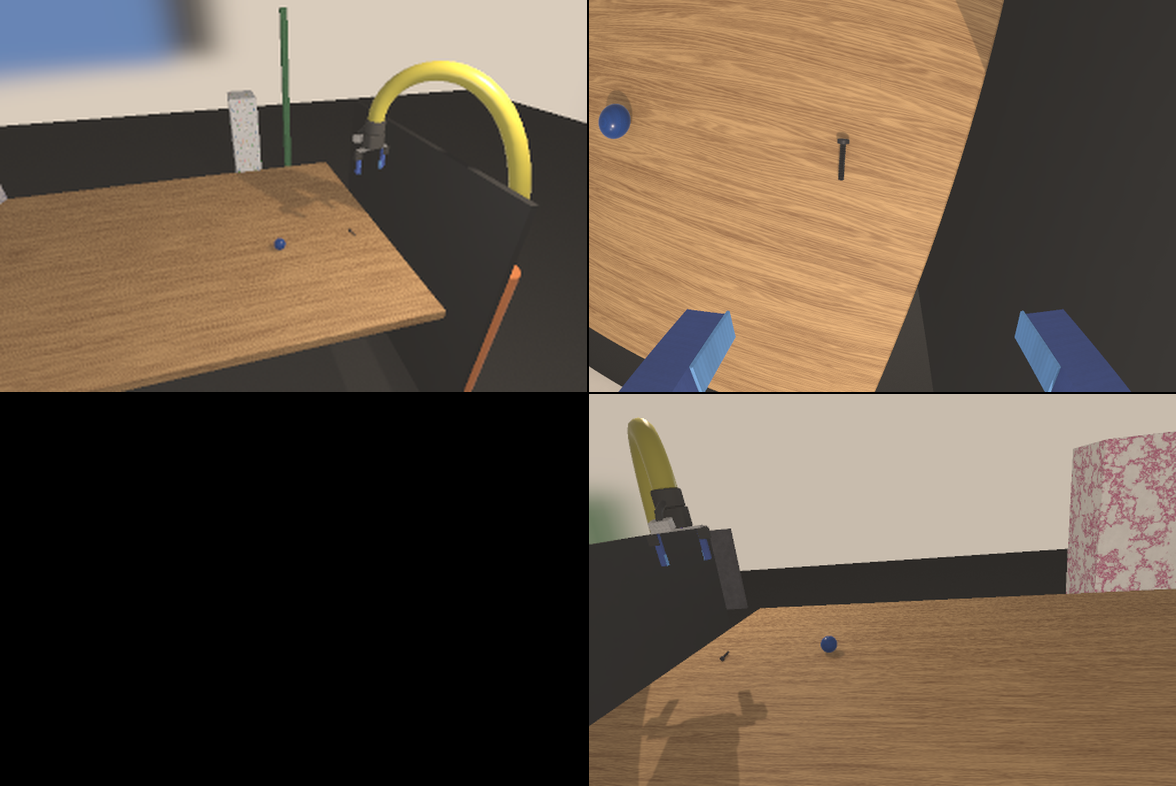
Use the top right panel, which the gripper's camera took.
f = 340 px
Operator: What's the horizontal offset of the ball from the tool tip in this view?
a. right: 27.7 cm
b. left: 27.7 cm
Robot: b.
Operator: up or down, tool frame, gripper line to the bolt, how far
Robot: Up: 1.6 cm.
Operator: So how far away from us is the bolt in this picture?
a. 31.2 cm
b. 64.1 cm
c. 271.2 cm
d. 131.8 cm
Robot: a.
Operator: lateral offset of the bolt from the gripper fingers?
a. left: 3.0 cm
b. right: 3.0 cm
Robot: a.
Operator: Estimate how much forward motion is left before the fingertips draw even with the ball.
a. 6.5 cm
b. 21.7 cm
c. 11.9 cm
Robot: b.
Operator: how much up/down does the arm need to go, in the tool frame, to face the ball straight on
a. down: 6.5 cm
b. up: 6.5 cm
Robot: b.
